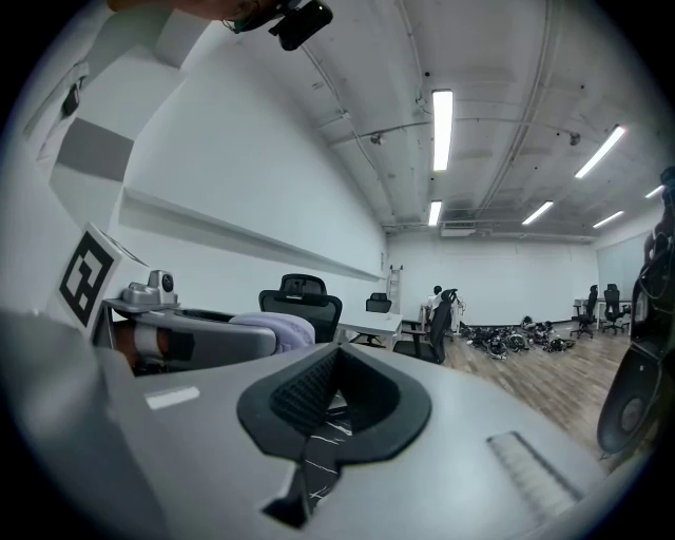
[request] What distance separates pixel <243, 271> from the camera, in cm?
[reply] 109.9 cm
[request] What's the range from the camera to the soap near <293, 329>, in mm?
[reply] 128 mm
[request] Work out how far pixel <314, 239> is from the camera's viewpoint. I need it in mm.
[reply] 1746 mm
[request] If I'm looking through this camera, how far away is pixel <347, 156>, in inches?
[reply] 90.0 in
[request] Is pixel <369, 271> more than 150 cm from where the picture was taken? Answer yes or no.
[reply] yes
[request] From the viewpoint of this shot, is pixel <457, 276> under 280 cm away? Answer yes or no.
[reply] no
